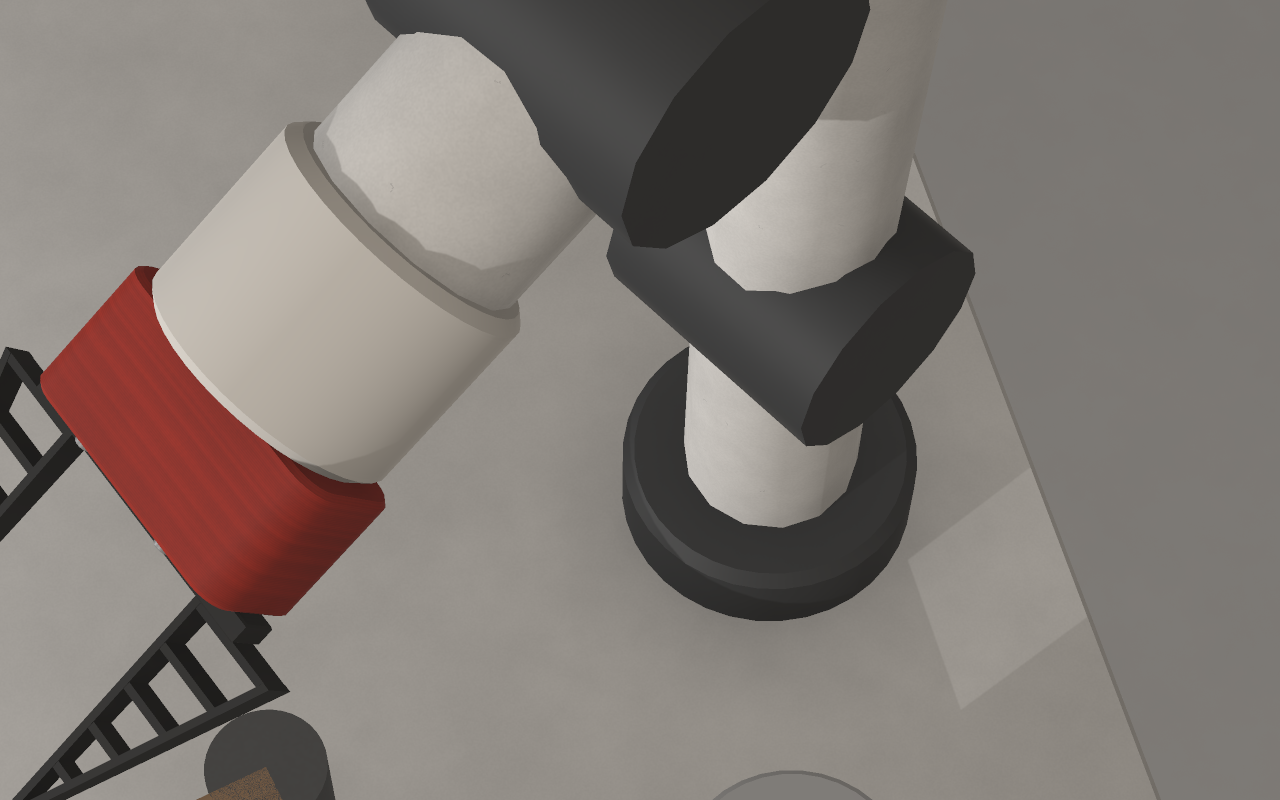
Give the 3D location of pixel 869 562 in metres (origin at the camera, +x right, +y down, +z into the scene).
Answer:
(0.080, 0.056, 1.115)

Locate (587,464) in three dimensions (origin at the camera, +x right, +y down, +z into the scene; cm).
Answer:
(-1.9, 2.3, 115.9)

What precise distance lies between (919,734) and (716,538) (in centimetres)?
9.8

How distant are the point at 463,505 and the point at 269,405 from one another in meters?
0.432

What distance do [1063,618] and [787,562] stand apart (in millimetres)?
105

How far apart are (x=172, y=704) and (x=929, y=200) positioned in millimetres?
341

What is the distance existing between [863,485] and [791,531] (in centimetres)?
3.1

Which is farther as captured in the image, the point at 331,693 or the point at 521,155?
the point at 331,693

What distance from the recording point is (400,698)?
111.6 cm

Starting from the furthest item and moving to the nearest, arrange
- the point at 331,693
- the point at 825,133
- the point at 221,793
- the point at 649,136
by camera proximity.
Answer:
the point at 331,693
the point at 825,133
the point at 649,136
the point at 221,793

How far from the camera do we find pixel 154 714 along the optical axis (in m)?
0.756

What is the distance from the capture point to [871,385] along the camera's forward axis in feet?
3.309

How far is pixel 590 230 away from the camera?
1206mm

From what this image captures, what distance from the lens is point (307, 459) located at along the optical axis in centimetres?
72.8

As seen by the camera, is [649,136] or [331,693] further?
[331,693]

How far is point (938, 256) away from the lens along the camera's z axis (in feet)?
3.196

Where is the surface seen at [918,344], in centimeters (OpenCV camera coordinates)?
(8.8, -1.8, 101.7)

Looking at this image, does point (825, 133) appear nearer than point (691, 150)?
No

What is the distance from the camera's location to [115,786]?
3.606ft

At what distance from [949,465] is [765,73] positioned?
1.545 feet

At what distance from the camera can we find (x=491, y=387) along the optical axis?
117.4 centimetres

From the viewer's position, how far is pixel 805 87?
731 millimetres

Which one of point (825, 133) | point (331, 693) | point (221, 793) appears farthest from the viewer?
point (331, 693)
